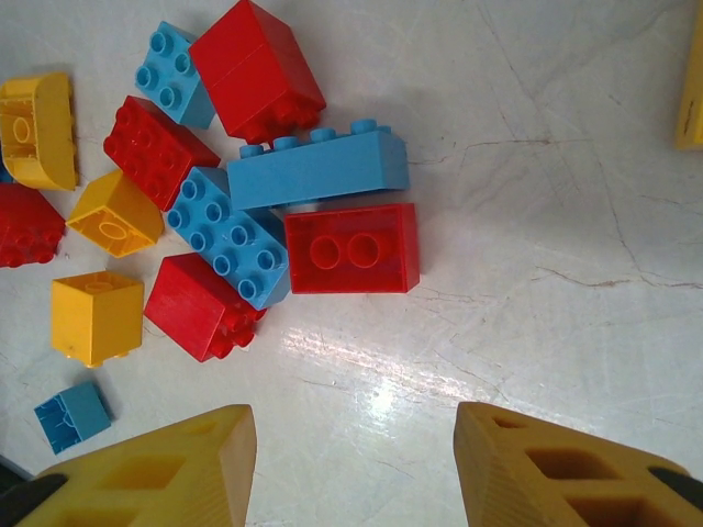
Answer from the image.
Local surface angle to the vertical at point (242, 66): 89°
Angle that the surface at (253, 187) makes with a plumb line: 90°
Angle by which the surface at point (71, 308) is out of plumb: 89°
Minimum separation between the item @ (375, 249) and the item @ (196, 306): 1.0 in
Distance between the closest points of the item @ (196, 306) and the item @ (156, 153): 0.9 in
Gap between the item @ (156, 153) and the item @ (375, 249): 2.1 in
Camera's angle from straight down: 25°
